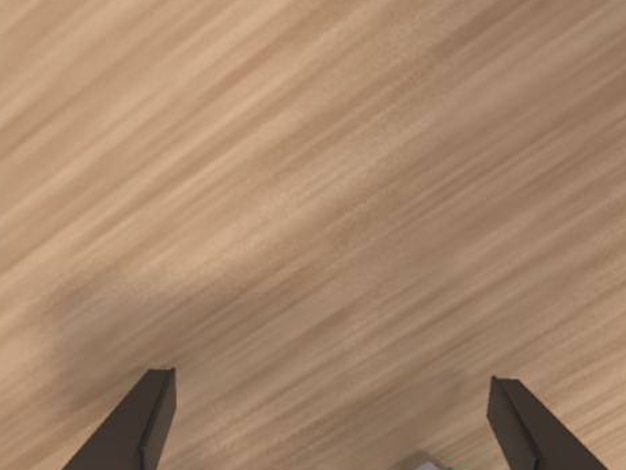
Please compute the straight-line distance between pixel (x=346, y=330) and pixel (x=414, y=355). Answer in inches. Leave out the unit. 0.8
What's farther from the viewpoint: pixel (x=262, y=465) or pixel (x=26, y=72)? pixel (x=262, y=465)
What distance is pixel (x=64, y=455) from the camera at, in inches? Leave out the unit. 7.1
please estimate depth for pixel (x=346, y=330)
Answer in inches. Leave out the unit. 6.7
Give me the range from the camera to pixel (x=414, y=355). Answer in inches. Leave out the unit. 6.9
